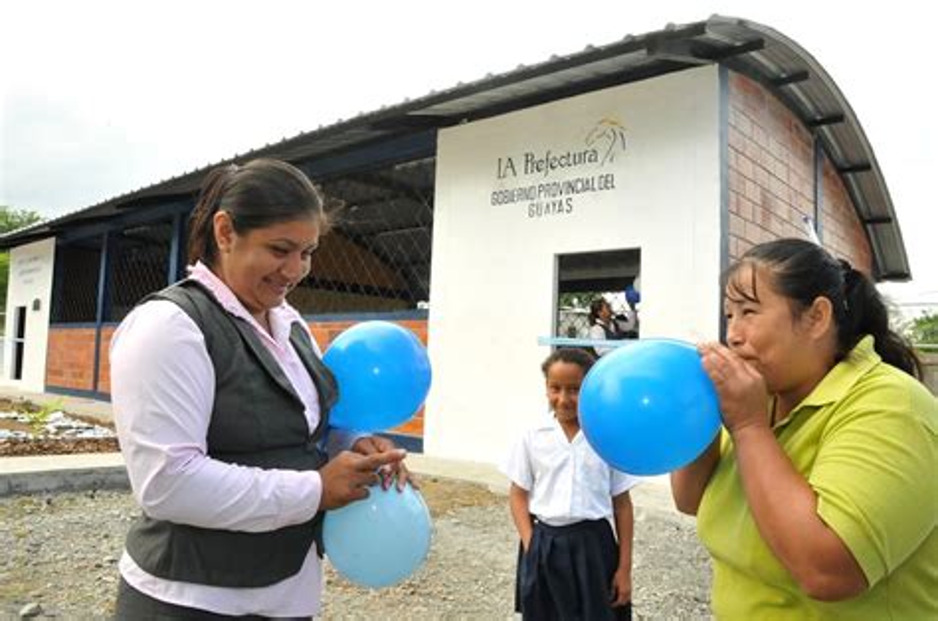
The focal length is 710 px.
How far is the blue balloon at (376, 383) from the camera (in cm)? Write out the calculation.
Opposite edges: (376, 320), (376, 433)
Actual size ≈ 26.4 cm
Size in the image = 433 - 320 = 113 px
Depth = focal length × actual size / size in the image = 710 × 26.4 / 113 = 165.9 cm
